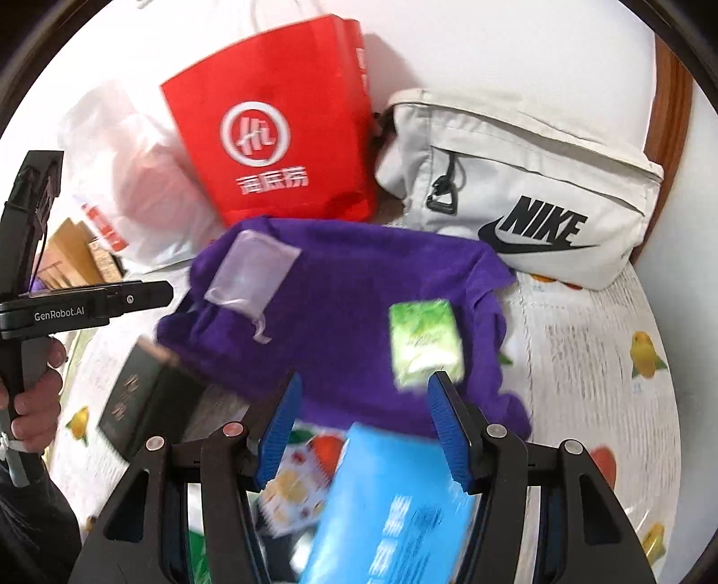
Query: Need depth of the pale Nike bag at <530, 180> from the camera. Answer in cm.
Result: 20.9 centimeters from the camera.
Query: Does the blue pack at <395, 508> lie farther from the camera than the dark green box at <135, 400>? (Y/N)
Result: N
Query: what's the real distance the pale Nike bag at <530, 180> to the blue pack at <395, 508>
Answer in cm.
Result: I'd say 28.4 centimeters.
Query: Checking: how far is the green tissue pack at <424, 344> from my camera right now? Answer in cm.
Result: I'd say 21.8 centimeters.
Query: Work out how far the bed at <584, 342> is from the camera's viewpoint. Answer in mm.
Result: The depth is 225 millimeters.
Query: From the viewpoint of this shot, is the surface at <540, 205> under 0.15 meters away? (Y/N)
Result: N
